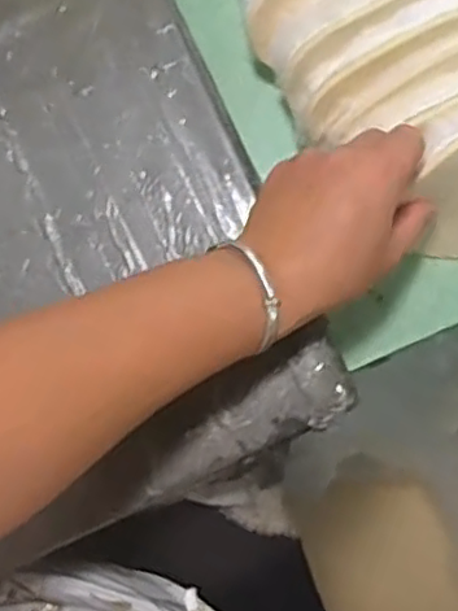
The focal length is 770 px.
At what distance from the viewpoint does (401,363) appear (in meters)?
0.962

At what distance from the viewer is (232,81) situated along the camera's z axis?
20.23 inches

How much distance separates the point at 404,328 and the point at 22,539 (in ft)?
0.826

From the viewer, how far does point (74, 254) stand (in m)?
0.447

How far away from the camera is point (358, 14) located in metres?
0.418

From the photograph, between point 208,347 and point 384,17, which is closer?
point 208,347

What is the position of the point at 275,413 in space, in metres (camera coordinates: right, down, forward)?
(0.026, 0.056, 0.423)

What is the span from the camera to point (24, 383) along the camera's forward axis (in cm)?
31.0

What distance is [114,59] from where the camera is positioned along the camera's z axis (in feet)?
1.503

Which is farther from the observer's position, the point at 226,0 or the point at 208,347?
the point at 226,0

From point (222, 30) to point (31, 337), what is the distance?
297 mm

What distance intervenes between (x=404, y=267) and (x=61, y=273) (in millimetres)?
208

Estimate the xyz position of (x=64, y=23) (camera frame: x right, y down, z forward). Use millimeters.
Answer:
(-102, -176, 466)

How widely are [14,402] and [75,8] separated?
0.896 ft

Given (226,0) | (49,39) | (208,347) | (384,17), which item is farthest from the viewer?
(226,0)

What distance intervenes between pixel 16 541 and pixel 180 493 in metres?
0.098

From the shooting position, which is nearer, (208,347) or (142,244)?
(208,347)

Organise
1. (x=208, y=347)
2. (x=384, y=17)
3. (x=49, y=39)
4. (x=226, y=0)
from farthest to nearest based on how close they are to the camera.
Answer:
(x=226, y=0) → (x=49, y=39) → (x=384, y=17) → (x=208, y=347)

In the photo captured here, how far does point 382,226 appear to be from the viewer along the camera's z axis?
1.250 ft

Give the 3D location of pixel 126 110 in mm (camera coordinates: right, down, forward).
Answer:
(-61, -118, 453)

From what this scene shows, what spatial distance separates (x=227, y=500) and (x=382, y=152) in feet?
0.773

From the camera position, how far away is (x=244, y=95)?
516mm

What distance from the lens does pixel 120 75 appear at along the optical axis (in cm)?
45.6
